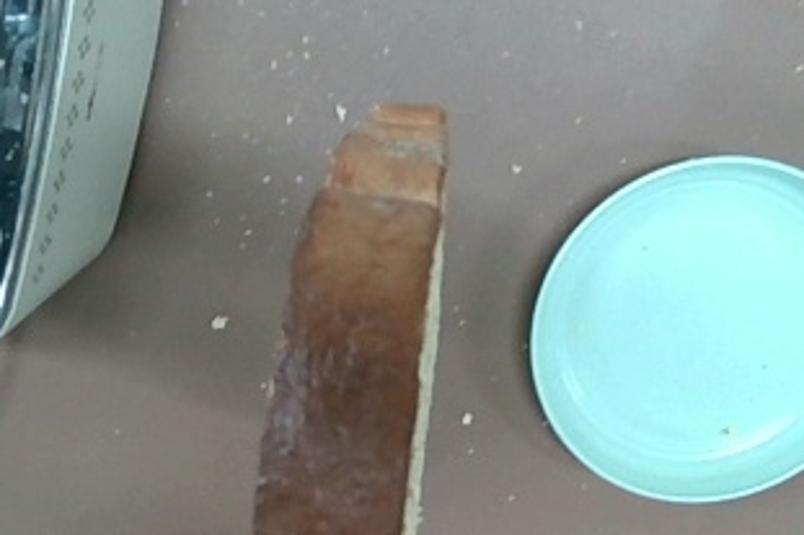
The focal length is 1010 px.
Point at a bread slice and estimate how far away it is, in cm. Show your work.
Position in the image: (339, 489)
Opposite edges: (266, 424), (424, 435)
Size in the image = √((424 − 266)² + (435 − 424)²) = 158 px
Actual size ≈ 1.8 cm
Distance = focal length × actual size ÷ size in the image = 1010 × 1.8 ÷ 158 = 11.5 cm
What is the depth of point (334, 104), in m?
0.526
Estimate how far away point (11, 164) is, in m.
0.353
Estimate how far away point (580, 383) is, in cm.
56.6
